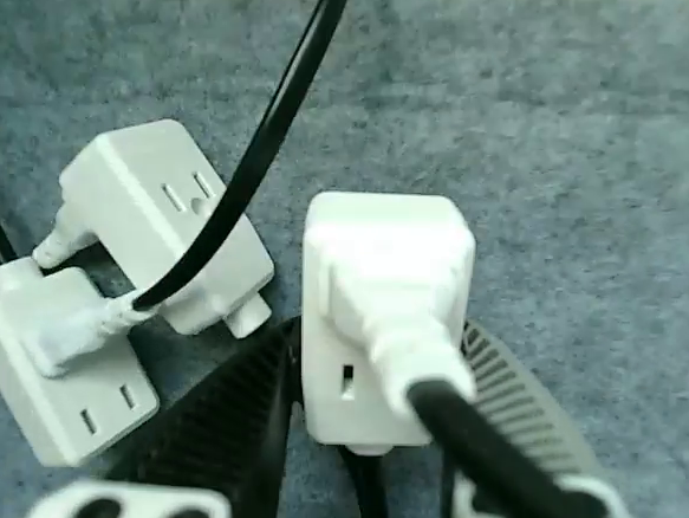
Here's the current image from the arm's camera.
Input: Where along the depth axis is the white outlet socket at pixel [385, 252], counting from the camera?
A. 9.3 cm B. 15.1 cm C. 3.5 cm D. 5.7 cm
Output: A.
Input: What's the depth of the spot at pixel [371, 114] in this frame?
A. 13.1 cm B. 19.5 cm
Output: A.
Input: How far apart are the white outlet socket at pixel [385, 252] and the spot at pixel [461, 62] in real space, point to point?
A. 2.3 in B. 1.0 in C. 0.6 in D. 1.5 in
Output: A.
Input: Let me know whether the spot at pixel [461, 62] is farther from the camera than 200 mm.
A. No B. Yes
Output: A.
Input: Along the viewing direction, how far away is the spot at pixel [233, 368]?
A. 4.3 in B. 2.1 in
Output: A.
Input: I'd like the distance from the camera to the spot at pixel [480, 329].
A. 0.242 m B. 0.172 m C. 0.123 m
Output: C.
